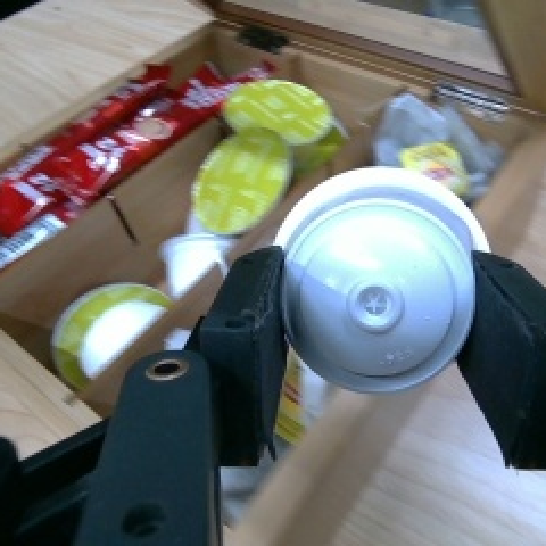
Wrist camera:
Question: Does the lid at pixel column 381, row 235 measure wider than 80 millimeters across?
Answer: No

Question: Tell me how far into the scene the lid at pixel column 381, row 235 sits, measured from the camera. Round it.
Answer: 0.09 meters

